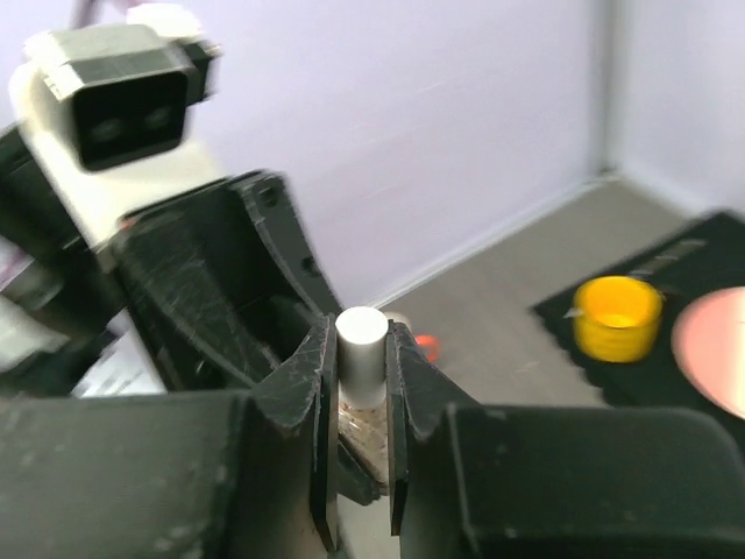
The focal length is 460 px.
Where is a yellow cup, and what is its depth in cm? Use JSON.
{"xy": [619, 308], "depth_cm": 59.9}
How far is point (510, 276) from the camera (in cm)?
77.2
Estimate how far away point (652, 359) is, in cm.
59.1
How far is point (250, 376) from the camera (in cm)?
15.7
